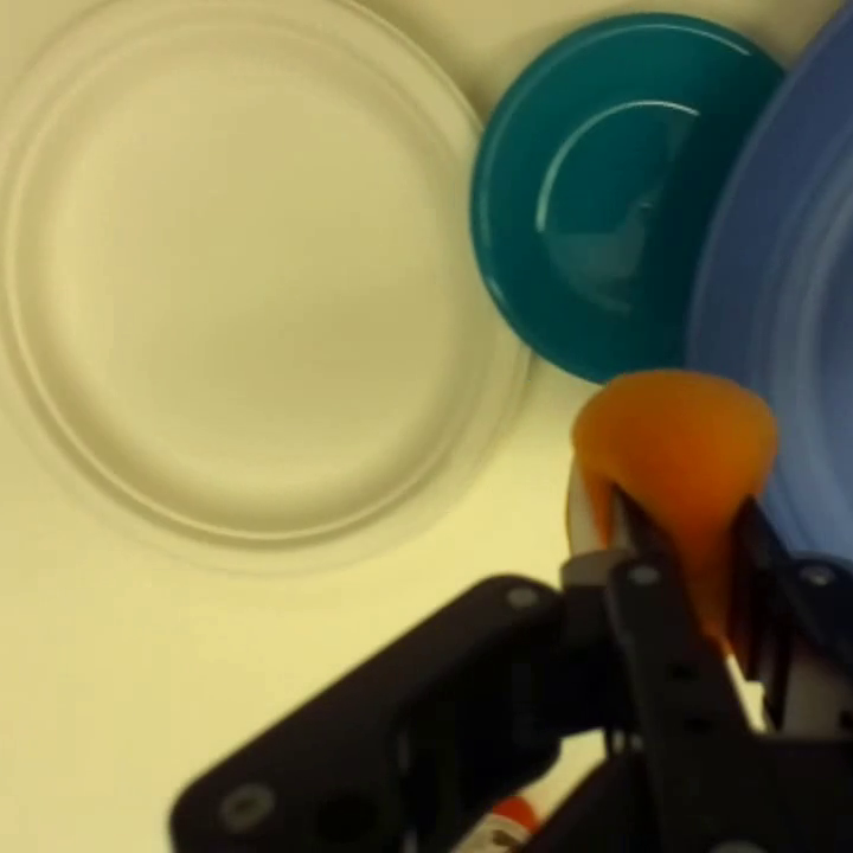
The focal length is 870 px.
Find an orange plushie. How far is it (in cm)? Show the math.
Pixel: (678, 442)
Endpoints: (577, 476), (735, 516)
Span in the image = sqrt((735 - 577)^2 + (516 - 476)^2) = 163 px
Physical span: about 2.8 cm
Distance from the camera = focal length * physical span / span in the image = 870 * 2.8 / 163 = 14.9 cm
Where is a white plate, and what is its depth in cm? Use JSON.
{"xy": [261, 363], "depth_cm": 27.8}
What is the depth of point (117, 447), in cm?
29.0
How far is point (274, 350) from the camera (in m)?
0.28
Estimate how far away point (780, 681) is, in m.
0.13
